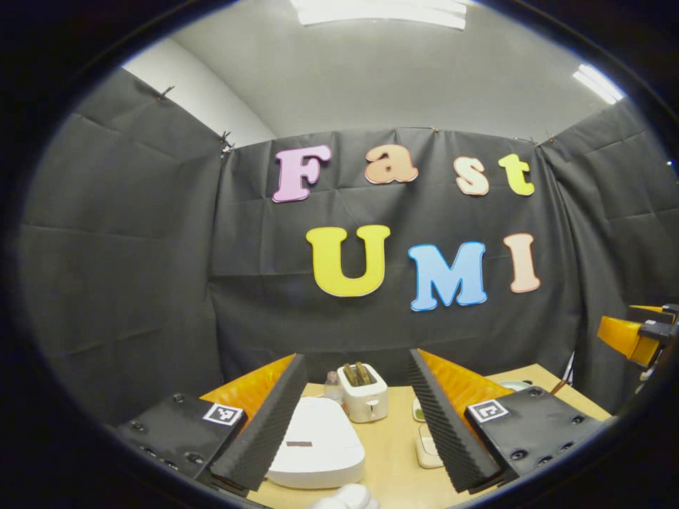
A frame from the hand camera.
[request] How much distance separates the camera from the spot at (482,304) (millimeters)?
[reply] 859 millimeters.
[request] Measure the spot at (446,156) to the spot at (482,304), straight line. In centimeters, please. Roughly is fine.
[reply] 86 centimeters or so.
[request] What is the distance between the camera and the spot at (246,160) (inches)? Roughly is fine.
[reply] It's about 46 inches away.
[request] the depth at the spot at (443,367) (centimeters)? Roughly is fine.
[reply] Its depth is about 12 centimeters.
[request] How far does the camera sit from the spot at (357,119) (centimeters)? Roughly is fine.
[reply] It's about 234 centimeters away.
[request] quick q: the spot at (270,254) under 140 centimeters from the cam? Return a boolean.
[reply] true
